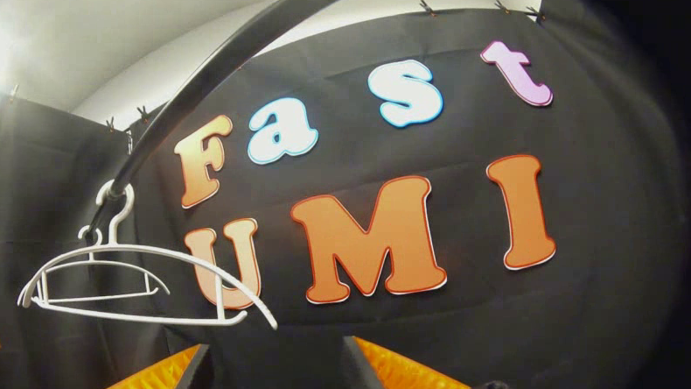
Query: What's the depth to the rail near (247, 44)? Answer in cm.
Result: I'd say 12.2 centimetres.
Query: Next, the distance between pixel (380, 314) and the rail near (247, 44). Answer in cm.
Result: 72.8 centimetres
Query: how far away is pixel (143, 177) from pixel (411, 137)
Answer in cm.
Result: The distance is about 111.4 centimetres.
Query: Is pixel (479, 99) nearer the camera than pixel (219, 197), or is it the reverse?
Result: It's pixel (479, 99).
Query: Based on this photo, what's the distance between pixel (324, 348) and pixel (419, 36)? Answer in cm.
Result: Just about 115.1 centimetres.
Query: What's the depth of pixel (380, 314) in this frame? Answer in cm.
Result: About 67.9 centimetres.
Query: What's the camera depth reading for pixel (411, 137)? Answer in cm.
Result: That's 73.0 centimetres.
